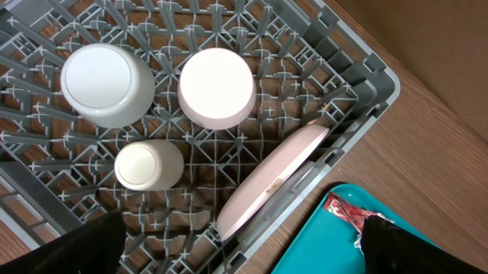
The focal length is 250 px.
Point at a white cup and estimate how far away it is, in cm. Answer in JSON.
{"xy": [107, 78], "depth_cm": 31.3}
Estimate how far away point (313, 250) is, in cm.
41.8
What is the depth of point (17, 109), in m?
0.386
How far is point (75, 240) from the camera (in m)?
0.069
